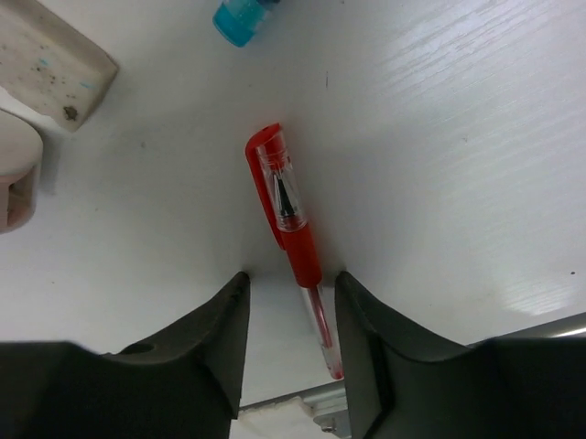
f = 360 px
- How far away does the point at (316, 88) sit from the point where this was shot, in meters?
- 0.093 meters
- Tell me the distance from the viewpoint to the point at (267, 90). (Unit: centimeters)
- 9.4 centimeters
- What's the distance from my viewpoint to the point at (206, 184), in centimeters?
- 11.4 centimeters
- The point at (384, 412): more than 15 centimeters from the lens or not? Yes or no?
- No
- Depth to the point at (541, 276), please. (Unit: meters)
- 0.139 meters
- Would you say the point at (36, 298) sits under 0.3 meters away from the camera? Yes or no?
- Yes
